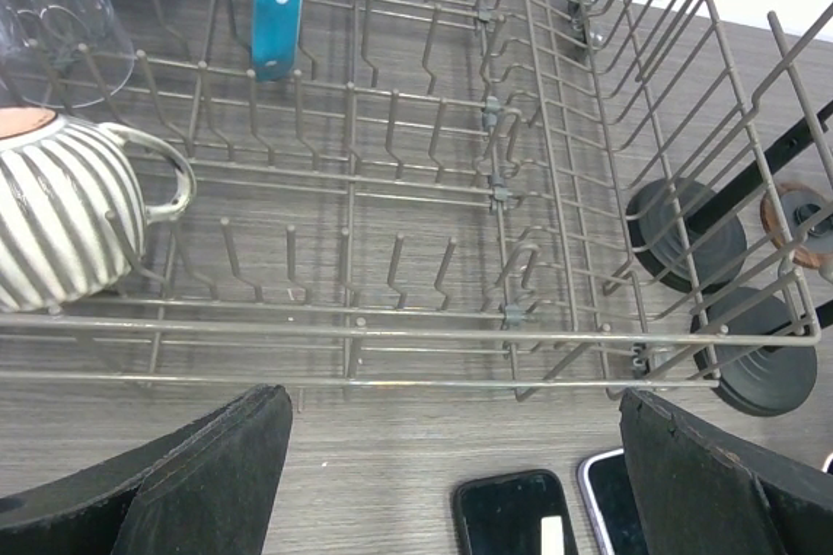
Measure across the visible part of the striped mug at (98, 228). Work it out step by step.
Real span ≈ 8.3 cm
Endpoints: (98, 124), (98, 290)
Span in pixels = 290 − 124 = 166 px
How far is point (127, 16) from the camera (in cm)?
43.0
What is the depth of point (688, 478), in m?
0.106
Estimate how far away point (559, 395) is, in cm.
41.8
